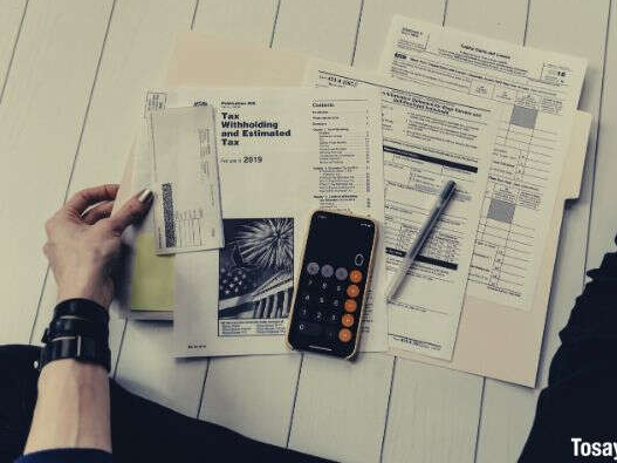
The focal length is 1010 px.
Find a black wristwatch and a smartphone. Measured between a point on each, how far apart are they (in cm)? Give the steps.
Black wristwatch: pixel (77, 334), depth: about 93.2 cm
Smartphone: pixel (333, 285), depth: about 100.2 cm
Gap in the image plane: about 23.8 cm
Depth gap = 100.2 - 93.2 = 7.0 cm
Straight-line distance = sqrt(gap in the image plane^2 + depth gap^2) = sqrt(23.8^2 + 7.0^2) = 24.8 cm
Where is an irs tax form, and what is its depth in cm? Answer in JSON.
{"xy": [412, 196], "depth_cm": 102.1}
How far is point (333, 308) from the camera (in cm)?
99.9
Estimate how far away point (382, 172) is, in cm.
102.2
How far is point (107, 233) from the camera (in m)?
0.98
